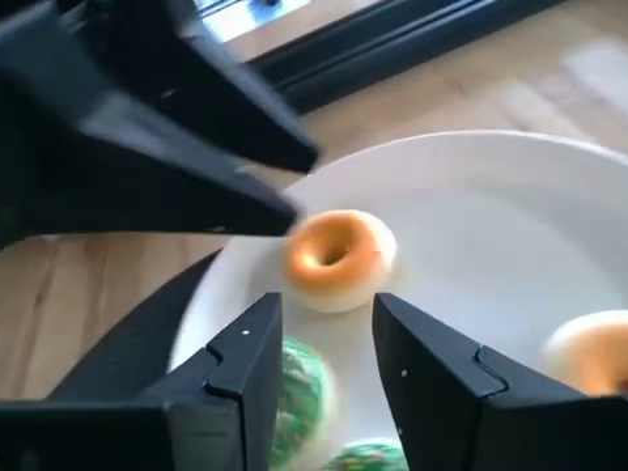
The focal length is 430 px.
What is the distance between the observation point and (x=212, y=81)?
133 millimetres

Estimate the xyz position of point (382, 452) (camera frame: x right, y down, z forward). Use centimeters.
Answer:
(2.0, 6.5, 12.7)

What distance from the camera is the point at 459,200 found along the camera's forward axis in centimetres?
20.1

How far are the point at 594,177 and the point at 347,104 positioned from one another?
16.8cm

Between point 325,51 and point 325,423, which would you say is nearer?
point 325,423

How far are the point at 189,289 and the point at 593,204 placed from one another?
19.0 centimetres

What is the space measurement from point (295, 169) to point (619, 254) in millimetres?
121

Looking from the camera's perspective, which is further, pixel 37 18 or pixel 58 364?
pixel 58 364

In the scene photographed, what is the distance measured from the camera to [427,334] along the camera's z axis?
0.264ft

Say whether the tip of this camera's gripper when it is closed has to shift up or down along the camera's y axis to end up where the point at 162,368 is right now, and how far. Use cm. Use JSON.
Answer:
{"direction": "down", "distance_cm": 4.4}

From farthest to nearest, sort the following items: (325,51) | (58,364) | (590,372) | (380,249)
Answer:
(325,51) → (58,364) → (380,249) → (590,372)

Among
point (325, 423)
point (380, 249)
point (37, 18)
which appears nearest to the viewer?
point (37, 18)

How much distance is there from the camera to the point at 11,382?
0.225 m

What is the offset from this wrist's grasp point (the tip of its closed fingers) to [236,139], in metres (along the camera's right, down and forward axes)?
(-0.032, -0.052, 0.035)

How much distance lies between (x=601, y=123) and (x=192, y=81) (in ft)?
0.641

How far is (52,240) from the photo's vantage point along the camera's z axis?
0.308 m

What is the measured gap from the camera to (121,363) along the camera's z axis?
20.8 centimetres

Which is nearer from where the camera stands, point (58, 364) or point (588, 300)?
point (588, 300)

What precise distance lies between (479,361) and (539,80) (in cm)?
23.2

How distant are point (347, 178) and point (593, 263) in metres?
0.111

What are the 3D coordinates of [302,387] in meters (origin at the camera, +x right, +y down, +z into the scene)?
(-0.004, 0.054, 0.151)

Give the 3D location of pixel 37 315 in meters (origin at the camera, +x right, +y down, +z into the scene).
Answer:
(-0.174, 0.051, 0.256)

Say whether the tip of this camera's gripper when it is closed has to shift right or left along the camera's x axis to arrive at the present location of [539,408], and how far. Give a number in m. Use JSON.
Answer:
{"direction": "right", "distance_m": 0.020}

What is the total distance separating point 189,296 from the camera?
22.3cm

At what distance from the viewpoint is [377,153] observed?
0.216m

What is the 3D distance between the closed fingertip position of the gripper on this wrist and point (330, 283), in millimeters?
63

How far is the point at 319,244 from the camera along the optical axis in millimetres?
186
